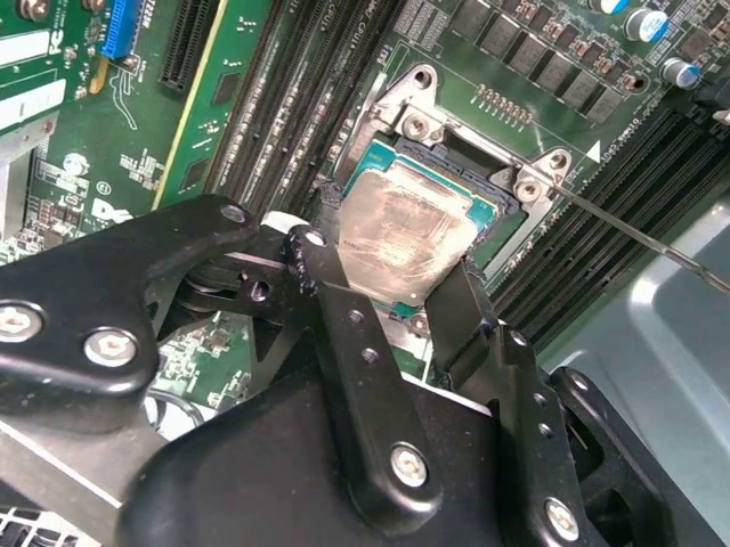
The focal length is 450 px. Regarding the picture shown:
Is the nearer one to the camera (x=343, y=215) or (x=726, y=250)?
(x=343, y=215)

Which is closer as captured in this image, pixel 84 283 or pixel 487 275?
pixel 84 283

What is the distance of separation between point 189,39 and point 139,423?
0.369 feet

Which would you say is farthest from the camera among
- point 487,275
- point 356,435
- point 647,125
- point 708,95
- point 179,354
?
point 179,354

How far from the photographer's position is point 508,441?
0.082 meters

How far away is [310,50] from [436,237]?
0.225ft

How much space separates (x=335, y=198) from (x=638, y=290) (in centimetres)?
13.3

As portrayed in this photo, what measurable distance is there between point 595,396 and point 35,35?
0.154m

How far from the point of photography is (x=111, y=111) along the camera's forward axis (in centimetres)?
14.9

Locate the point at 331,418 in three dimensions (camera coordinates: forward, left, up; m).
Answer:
(0.070, 0.005, -0.023)

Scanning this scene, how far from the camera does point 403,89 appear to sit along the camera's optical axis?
0.470 feet

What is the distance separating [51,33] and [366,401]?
4.31 inches

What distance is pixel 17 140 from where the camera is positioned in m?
0.116

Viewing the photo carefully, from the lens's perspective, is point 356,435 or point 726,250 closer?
point 356,435

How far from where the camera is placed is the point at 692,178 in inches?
6.21

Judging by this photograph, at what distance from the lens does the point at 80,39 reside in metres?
0.115

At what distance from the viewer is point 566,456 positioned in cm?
8.1

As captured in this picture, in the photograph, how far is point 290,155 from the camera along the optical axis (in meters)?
0.156

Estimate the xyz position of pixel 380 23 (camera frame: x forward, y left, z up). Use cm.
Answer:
(13.3, -0.5, 7.3)

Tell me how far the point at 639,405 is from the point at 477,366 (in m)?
0.088

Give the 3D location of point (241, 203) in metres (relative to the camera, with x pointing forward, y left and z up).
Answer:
(0.166, 0.044, 0.025)

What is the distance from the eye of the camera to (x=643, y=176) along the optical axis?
0.513 ft

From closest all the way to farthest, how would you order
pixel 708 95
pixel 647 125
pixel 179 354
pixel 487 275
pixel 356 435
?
pixel 356 435
pixel 708 95
pixel 647 125
pixel 487 275
pixel 179 354
